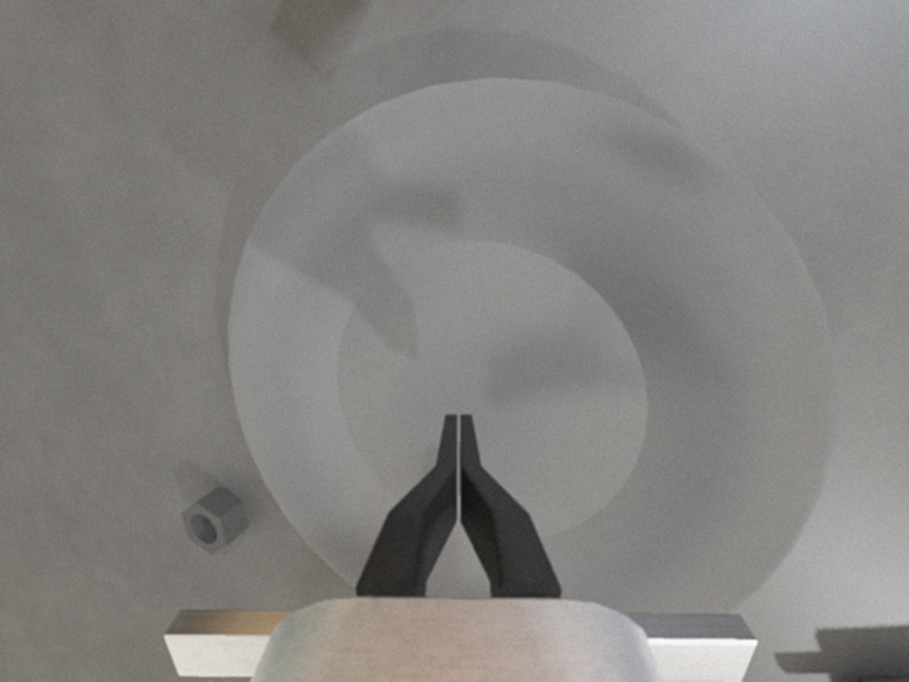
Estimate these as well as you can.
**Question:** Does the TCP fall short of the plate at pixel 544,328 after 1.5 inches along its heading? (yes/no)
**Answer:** no

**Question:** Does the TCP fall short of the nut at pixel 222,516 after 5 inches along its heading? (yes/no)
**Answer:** no

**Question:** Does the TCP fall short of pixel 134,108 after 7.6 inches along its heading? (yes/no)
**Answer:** no

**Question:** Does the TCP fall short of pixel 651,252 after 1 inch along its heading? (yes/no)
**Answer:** no

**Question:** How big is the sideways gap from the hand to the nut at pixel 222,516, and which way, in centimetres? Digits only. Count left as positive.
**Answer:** 13.9

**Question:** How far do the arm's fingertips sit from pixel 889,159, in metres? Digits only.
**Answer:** 0.160

